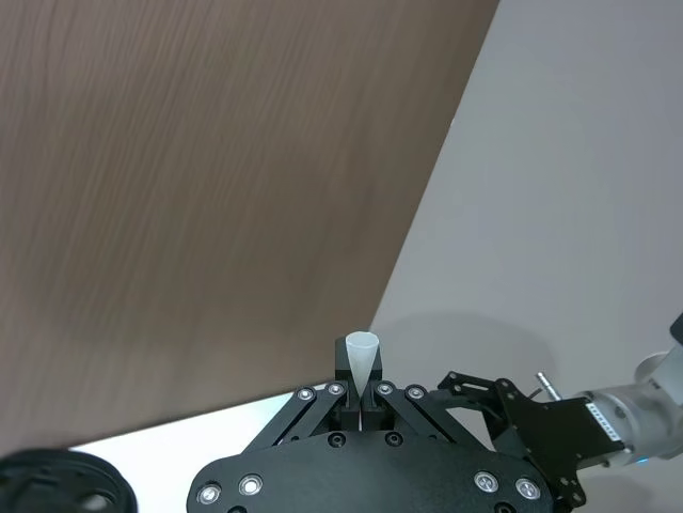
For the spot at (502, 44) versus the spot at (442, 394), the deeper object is the spot at (502, 44).
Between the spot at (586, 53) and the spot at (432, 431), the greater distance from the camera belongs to the spot at (586, 53).
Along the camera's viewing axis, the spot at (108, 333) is 15.3in out.
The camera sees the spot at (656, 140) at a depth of 24.0in.
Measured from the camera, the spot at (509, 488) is 4.7in away.
